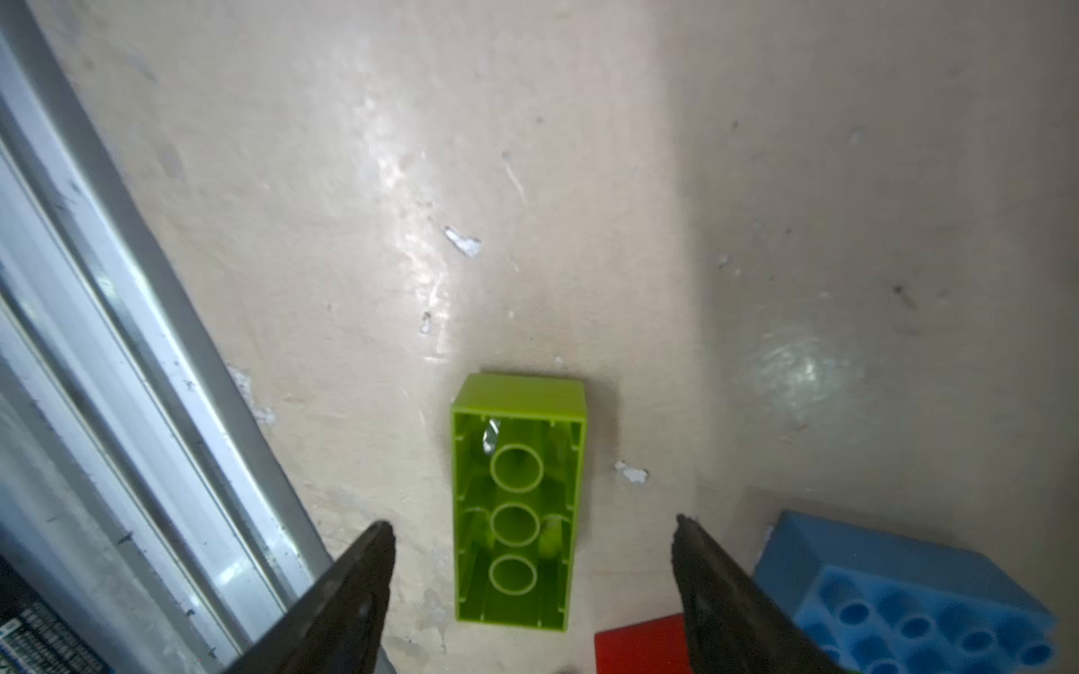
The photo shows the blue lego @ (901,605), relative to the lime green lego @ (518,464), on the right.
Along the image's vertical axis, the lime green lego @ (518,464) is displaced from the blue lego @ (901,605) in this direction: up.
